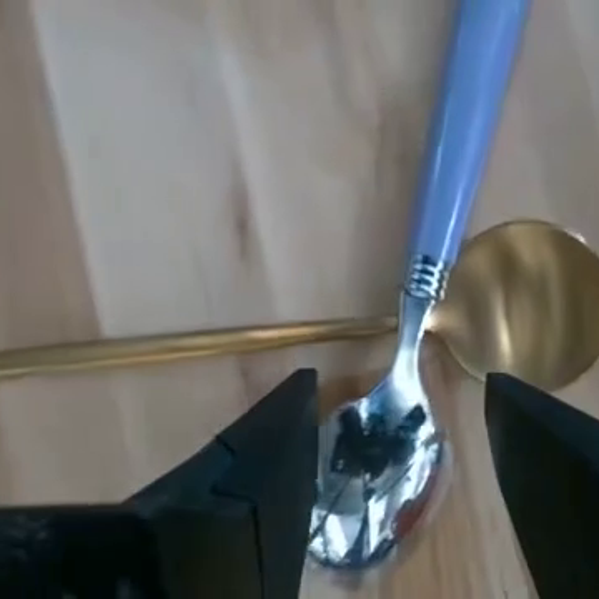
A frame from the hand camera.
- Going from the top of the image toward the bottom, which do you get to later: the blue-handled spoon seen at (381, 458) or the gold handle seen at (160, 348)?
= the blue-handled spoon
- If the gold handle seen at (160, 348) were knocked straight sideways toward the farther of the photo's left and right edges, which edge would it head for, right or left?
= right
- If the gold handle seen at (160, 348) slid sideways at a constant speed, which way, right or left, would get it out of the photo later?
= right
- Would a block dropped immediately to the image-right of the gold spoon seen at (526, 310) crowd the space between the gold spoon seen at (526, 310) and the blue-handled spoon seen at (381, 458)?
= no
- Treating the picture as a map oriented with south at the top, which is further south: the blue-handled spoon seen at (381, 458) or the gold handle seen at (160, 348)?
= the gold handle
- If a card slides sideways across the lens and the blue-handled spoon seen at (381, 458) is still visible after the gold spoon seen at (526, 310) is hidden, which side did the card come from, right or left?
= right
